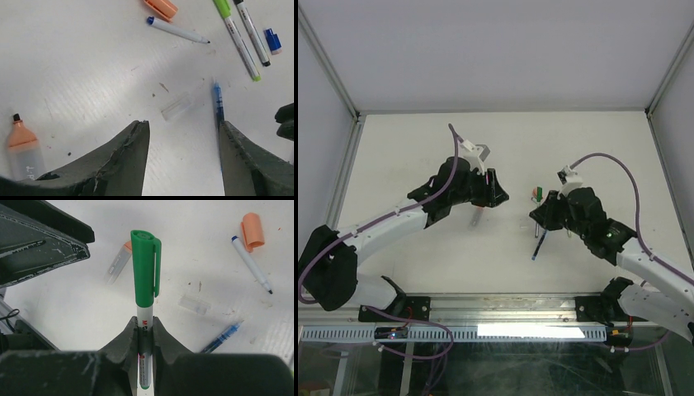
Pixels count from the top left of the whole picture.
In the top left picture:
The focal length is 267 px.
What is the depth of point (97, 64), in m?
0.270
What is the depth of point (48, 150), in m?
0.242
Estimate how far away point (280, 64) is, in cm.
41.7
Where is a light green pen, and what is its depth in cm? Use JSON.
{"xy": [234, 30], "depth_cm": 36.1}
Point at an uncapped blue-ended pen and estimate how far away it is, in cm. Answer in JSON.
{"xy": [176, 30], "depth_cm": 31.5}
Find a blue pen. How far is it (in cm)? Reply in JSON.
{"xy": [218, 106], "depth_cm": 34.1}
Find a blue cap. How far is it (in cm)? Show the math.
Position in the image: (273, 40)
Endpoints: (268, 28), (277, 53)
Apparent size = sqrt((277 - 268)^2 + (53 - 28)^2) = 27 px
Real size ≈ 3.9 cm
Distance from the camera = focal length * real size / apparent size = 267 * 3.9 / 27 = 38.6 cm
